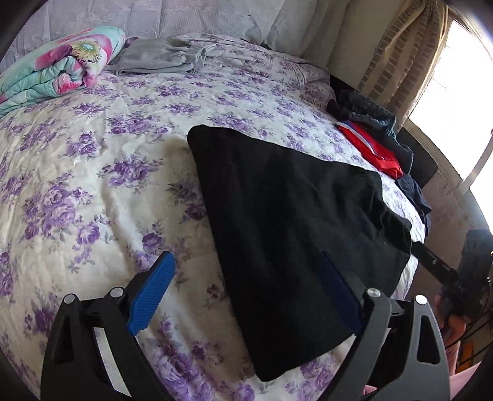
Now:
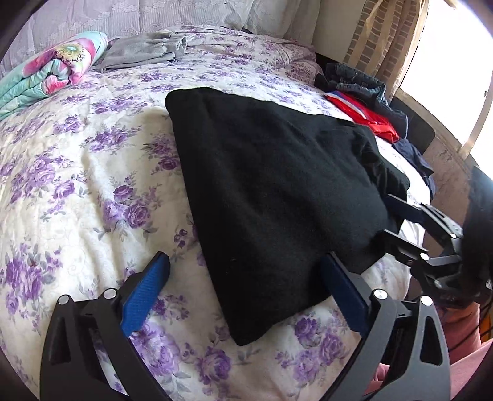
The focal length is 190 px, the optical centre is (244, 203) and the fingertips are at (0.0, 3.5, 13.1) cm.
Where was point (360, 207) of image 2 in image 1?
[363, 262]
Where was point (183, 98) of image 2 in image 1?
[208, 138]
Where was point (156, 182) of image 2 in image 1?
[184, 233]
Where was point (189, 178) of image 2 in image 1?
[215, 230]
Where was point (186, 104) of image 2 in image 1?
[211, 146]
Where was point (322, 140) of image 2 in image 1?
[336, 191]
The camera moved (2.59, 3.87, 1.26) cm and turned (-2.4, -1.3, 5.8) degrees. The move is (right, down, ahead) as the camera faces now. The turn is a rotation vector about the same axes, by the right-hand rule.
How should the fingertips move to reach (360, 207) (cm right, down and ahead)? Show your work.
In image 1: (363, 262)
Lens distortion: too large to triangulate
Estimated depth: about 13.7 cm
Right of the camera: about 9.5 cm
Down from the camera: about 0.4 cm
Offset = (right, down, depth) - fingertips = (9.5, 0.4, 13.7) - (0.0, 3.5, 13.1) = (9.5, -3.1, 0.6) cm
Would the fingertips close on that exact spot? no
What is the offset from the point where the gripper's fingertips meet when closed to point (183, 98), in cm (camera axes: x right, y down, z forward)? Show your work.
In image 1: (208, 138)
Lens distortion: too large to triangulate
Estimated depth: about 16.6 cm
Right of the camera: about -6.3 cm
Down from the camera: about -10.7 cm
Offset = (right, down, depth) - fingertips = (-6.3, -10.7, 16.6) - (0.0, 3.5, 13.1) = (-6.3, -14.2, 3.5) cm
Would the fingertips close on that exact spot? no
